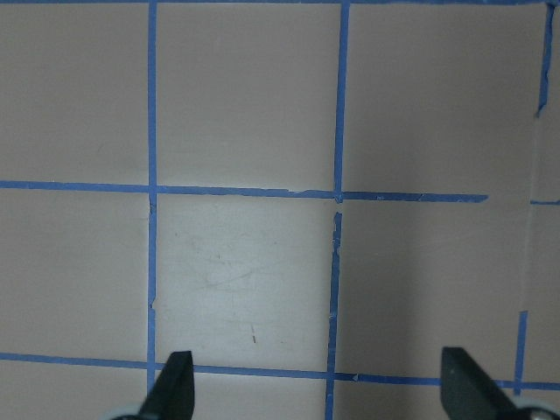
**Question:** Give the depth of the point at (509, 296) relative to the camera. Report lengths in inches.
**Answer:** 20 in

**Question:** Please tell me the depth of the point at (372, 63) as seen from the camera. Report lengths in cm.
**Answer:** 50 cm

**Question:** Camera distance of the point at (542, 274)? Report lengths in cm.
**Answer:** 51 cm

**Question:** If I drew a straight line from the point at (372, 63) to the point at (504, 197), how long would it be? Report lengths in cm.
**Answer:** 23 cm

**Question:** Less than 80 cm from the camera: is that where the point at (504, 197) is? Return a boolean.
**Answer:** true

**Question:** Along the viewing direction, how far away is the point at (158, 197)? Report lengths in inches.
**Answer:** 21 in

